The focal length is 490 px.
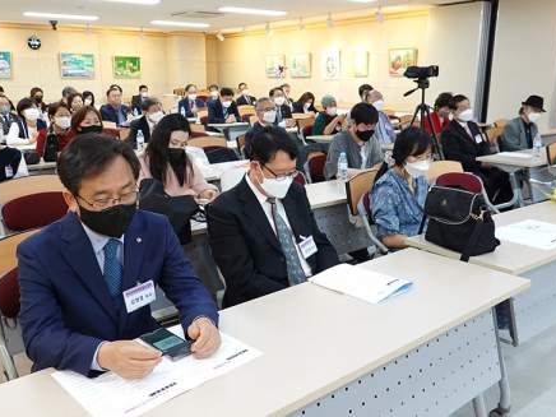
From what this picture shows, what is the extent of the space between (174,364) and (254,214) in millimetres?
972

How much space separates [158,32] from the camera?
15747mm

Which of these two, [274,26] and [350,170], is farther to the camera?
[274,26]

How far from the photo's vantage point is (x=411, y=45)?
36.0 ft

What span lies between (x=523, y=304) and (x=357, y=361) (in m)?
1.27

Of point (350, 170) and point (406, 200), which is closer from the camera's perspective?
point (406, 200)

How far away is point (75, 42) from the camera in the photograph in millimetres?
14500

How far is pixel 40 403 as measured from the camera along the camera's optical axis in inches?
49.0

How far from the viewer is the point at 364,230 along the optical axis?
11.9 feet

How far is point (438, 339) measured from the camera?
1.75m

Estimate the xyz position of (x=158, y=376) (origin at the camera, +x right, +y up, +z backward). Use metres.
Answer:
(-0.32, -0.46, -1.34)

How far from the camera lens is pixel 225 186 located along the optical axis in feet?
12.0

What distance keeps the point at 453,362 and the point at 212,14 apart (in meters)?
10.5

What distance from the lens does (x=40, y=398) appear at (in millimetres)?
1268

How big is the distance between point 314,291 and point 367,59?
11.0 m

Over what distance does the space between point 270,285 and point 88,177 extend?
104 cm

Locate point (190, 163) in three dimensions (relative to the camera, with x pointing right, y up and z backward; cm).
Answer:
(-64, 33, -360)

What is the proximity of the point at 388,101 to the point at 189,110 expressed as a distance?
184 inches

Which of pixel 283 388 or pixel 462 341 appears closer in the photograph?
pixel 283 388

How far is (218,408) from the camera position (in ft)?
3.97

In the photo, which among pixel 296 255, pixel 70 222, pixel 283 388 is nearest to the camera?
pixel 283 388

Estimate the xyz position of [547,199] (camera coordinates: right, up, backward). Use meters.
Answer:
(1.86, 0.06, -3.40)

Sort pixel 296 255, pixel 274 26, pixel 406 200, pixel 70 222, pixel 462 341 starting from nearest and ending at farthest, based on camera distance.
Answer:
1. pixel 70 222
2. pixel 462 341
3. pixel 296 255
4. pixel 406 200
5. pixel 274 26
